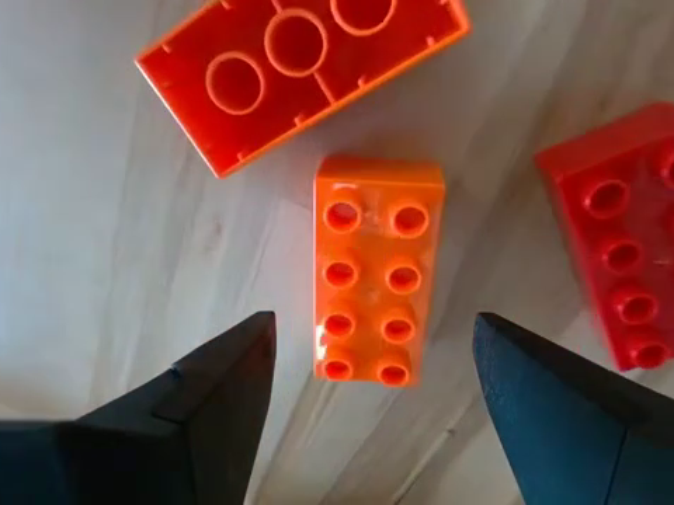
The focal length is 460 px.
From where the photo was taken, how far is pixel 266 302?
152 millimetres

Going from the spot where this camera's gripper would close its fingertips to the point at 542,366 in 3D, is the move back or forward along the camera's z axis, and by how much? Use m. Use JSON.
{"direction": "back", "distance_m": 0.032}

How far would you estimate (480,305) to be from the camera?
0.471ft

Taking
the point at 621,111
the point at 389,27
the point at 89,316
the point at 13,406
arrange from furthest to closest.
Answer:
the point at 13,406 → the point at 89,316 → the point at 621,111 → the point at 389,27

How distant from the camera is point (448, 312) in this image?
0.480ft

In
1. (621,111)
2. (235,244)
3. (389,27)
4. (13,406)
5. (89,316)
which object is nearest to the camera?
(389,27)

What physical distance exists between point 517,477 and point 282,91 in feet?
0.304

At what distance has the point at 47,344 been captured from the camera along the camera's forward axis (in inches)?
6.83

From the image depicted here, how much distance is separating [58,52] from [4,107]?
0.025m

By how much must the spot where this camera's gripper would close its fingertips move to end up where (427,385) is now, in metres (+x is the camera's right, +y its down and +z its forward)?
(0.021, 0.027, 0.053)

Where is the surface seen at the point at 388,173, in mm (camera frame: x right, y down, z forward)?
(13, -20, 115)

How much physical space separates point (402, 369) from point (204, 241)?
0.073m

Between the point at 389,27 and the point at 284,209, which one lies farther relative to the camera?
the point at 284,209

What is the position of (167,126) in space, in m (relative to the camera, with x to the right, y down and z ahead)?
(-0.047, -0.035, 0.128)

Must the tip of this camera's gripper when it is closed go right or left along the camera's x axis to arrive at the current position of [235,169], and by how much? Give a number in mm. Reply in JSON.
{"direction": "left", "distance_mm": 35}

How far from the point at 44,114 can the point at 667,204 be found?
0.163 m

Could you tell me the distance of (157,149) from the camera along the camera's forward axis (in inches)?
5.15

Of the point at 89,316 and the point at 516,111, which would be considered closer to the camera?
the point at 516,111

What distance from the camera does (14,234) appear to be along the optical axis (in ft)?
0.494

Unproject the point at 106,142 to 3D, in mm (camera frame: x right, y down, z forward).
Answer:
(-67, -32, 132)

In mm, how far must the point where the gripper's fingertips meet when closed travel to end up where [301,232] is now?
45

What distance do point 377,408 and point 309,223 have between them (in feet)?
0.259

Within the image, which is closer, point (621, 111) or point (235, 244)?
point (621, 111)

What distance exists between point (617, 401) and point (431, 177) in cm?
6.5

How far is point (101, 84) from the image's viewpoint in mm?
124

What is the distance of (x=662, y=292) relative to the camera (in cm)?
11.0

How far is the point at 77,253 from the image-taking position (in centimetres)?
15.1
